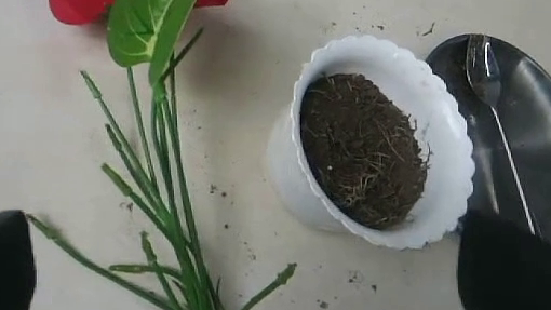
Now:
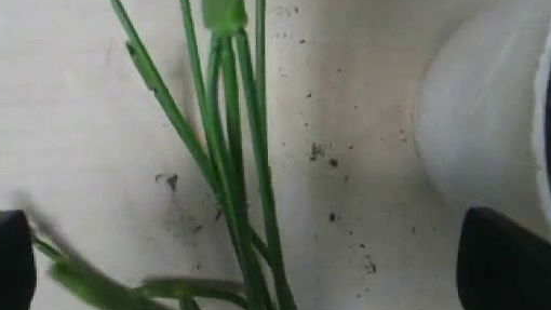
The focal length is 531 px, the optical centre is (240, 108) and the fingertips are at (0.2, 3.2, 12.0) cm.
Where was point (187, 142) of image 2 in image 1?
[138, 181]
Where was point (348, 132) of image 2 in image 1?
[230, 176]
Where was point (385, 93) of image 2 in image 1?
[249, 154]
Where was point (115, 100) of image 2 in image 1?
[97, 162]
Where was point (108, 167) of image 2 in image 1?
[93, 198]
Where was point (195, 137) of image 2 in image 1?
[143, 176]
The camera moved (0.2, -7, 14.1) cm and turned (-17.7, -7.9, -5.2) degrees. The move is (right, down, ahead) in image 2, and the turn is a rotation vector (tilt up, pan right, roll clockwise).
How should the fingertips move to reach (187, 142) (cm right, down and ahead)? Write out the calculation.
In image 1: (138, 181)
Lens distortion: small
Without the rotation = (138, 181) rotated by (17.7, 7.9, 5.2) degrees = (214, 10)
Shift in y = 10 - 142 = -132 px
Pixels from centre = 10 - 108 = -98 px
Depth = (focal length · move down - pixels from centre · move ahead) / shift = (531 · (-7) - (-98) · 14.1) / (-132) = (-3717 - (-1381.8)) / (-132) = -2335.2 / (-132) = 17.7 cm
Right of the camera = (x - centre x) · depth / focal length = (187 - 240) · 17.7 / 531 = -1.8 cm
Down from the camera = (y - centre y) · depth / focal length = (142 - 108) · 17.7 / 531 = 1.1 cm
From the fingertips = (right, down, depth) - fingertips = (-1.8, 1.1, 17.7) - (0.2, 3.2, 12.0) = (-2.0, -2.1, 5.7) cm
Between the fingers? no
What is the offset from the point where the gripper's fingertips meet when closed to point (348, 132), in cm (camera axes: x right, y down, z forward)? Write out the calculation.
In image 1: (230, 176)
Lens distortion: small
Without the rotation = (230, 176) rotated by (17.7, 7.9, 5.2) degrees = (306, 13)
Shift in y = 13 - 132 = -119 px
Pixels from centre = 13 - 108 = -95 px
Depth = (focal length · move down - pixels from centre · move ahead) / shift = (531 · (-7) - (-95) · 14.1) / (-119) = (-3717 - (-1339.5)) / (-119) = -2377.5 / (-119) = 20.0 cm
Right of the camera = (x - centre x) · depth / focal length = (348 - 240) · 20.0 / 531 = 4.1 cm
Down from the camera = (y - centre y) · depth / focal length = (132 - 108) · 20.0 / 531 = 0.9 cm
From the fingertips = (right, down, depth) - fingertips = (4.1, 0.9, 20.0) - (0.2, 3.2, 12.0) = (3.9, -2.3, 8.0) cm
Between the fingers? no
